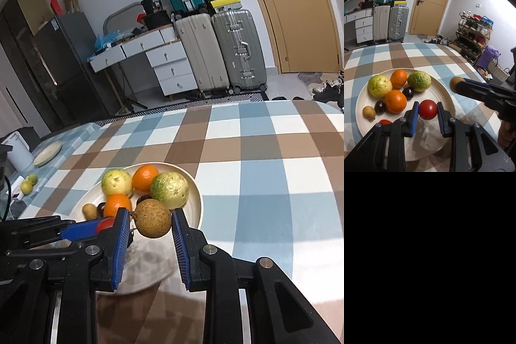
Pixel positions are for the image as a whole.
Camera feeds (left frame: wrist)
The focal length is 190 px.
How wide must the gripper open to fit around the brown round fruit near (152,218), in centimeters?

2.8 cm.

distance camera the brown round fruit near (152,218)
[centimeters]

11.8 cm.

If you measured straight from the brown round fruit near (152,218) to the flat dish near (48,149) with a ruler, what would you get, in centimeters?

102.4 cm.

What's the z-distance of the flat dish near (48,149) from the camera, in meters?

0.953 m.

